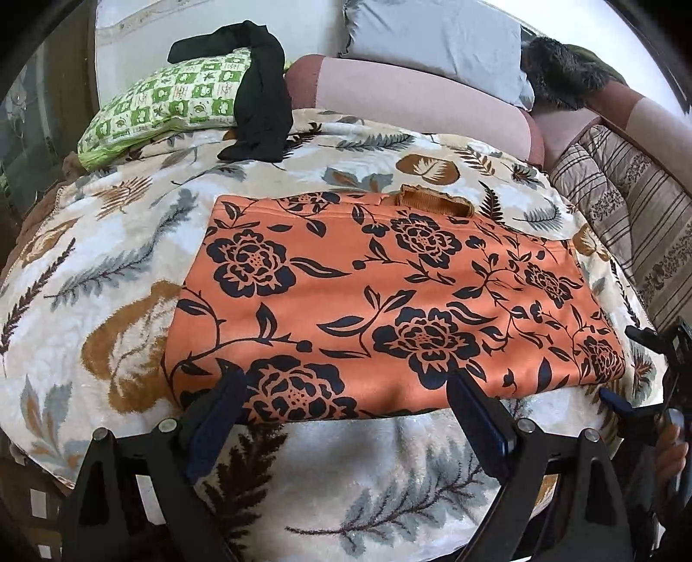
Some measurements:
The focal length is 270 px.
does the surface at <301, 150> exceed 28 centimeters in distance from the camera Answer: Yes.
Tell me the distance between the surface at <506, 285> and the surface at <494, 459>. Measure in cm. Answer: 22.2 centimeters.
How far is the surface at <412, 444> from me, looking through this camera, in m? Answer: 0.156 meters.
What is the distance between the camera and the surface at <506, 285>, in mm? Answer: 240 millimeters.
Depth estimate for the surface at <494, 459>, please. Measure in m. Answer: 0.064 meters.
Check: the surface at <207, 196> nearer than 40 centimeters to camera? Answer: Yes.
